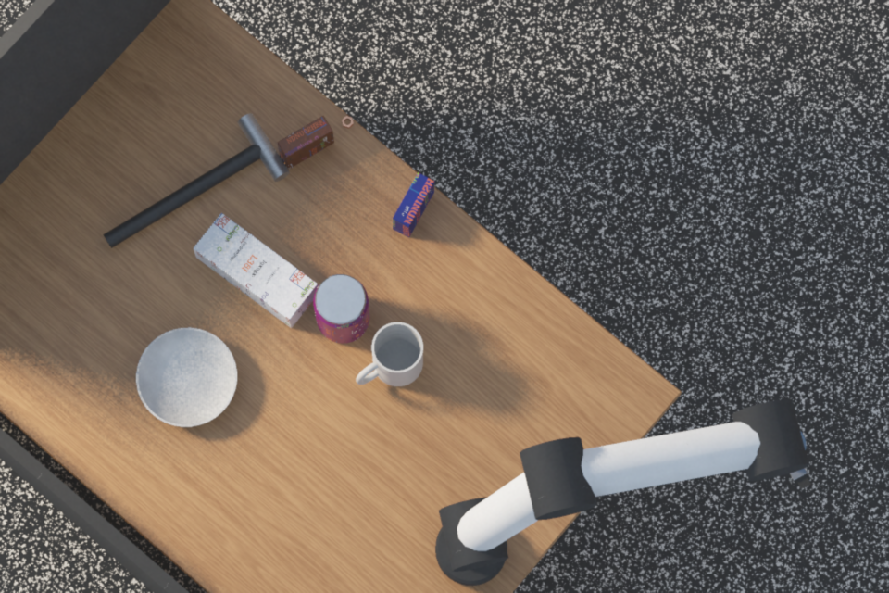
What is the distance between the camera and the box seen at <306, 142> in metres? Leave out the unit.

4.01

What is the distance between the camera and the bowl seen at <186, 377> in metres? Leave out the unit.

4.00

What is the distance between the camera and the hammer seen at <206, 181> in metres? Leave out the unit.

4.04

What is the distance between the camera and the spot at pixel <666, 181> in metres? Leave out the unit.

4.94

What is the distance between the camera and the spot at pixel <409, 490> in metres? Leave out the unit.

3.97

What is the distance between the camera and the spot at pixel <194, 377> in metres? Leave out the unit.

4.00

